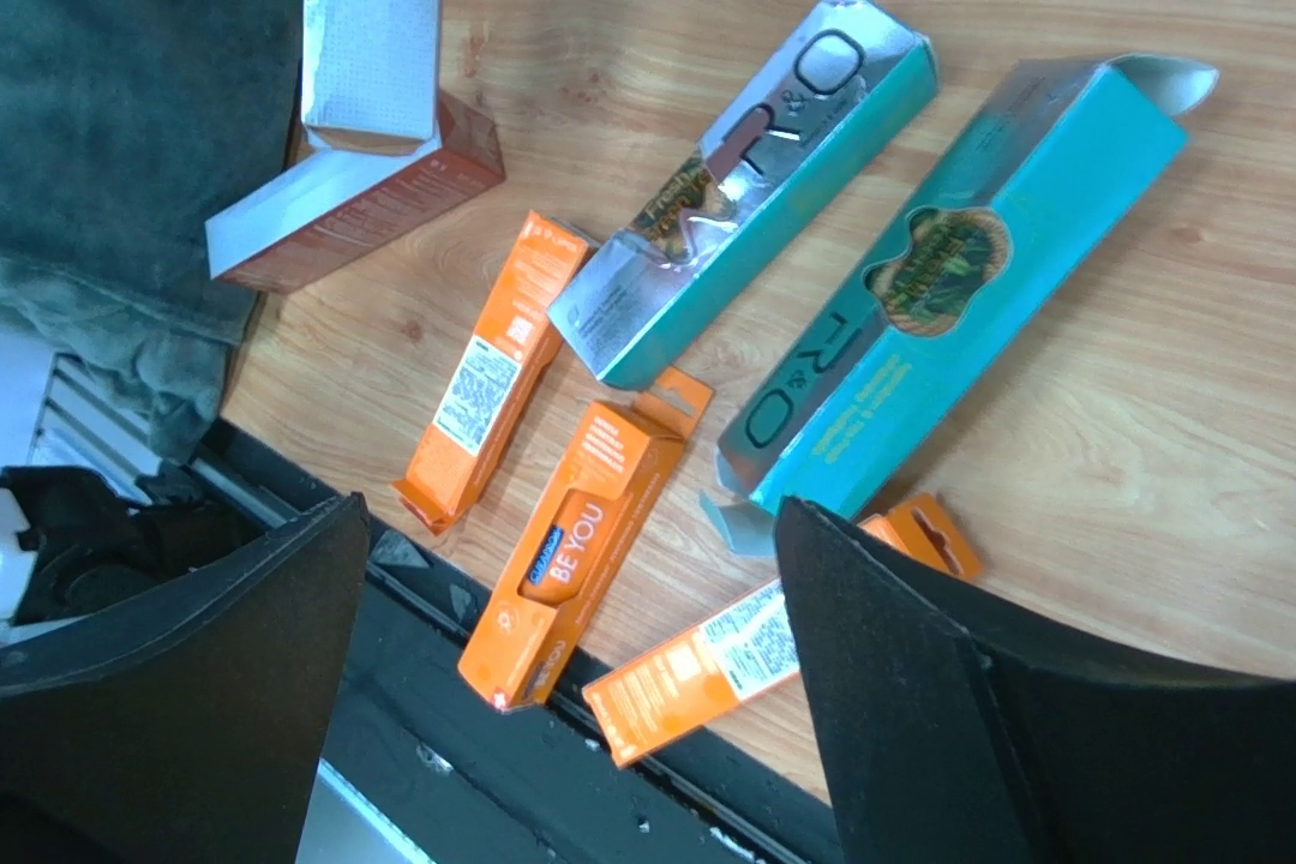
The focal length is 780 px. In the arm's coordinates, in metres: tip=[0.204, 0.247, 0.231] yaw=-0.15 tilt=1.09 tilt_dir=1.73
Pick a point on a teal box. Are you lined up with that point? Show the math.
Teal box: pixel (1068, 142)
Going straight down, the gripper lands at: (830, 519)
Error right in the image: about 0.096 m
Error up in the image: about 0.122 m
Image right, in the arm's axes = (cos(yaw), sin(yaw)) = (cos(-0.15), sin(-0.15)) = (0.989, -0.149)
Image up, in the arm's axes = (-sin(yaw), cos(yaw)) = (0.149, 0.989)
Move = error right * image right + error up * image up = 0.096 * (0.989, -0.149) + 0.122 * (0.149, 0.989) = (0.113, 0.106) m
Target = tip + move = (0.204, 0.247) + (0.113, 0.106) = (0.317, 0.353) m
Distance to move = sqrt(0.113^2 + 0.106^2) = 0.155 m
Lined up (within 0.02 m)? 0.155 >= 0.02, so no
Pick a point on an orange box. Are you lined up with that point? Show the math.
Orange box: pixel (625, 448)
Going straight down, the gripper lands at: (830, 519)
Error right in the image: about -0.082 m
Error up in the image: about 0.033 m
Image right, in the arm's axes = (cos(yaw), sin(yaw)) = (cos(-0.15), sin(-0.15)) = (0.989, -0.149)
Image up, in the arm's axes = (-sin(yaw), cos(yaw)) = (0.149, 0.989)
Move = error right * image right + error up * image up = -0.082 * (0.989, -0.149) + 0.033 * (0.149, 0.989) = (-0.076, 0.045) m
Target = tip + move = (0.204, 0.247) + (-0.076, 0.045) = (0.128, 0.292) m
Distance to move = sqrt((-0.076)^2 + 0.045^2) = 0.088 m
Lined up (within 0.02 m)? 0.088 >= 0.02, so no
